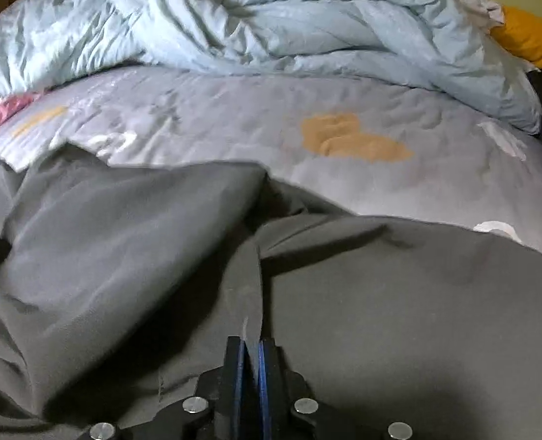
Prompt: Between the spot at pixel column 424, row 68 and the spot at pixel column 108, row 162, which is further from where the shot was taken? Use a full sentence.
Response: Of the spot at pixel column 108, row 162 and the spot at pixel column 424, row 68, the one with the larger depth is the spot at pixel column 424, row 68.

Prompt: Which one is less deep in the scene, the spot at pixel column 152, row 62 or the spot at pixel column 392, row 304? Use a full sentence.
Response: Between the spot at pixel column 152, row 62 and the spot at pixel column 392, row 304, the one more in the foreground is the spot at pixel column 392, row 304.

Prompt: Estimate the distance between the camera and the spot at pixel column 313, row 247. Use a full sentence.
Response: The distance from the camera to the spot at pixel column 313, row 247 is 13.9 cm.

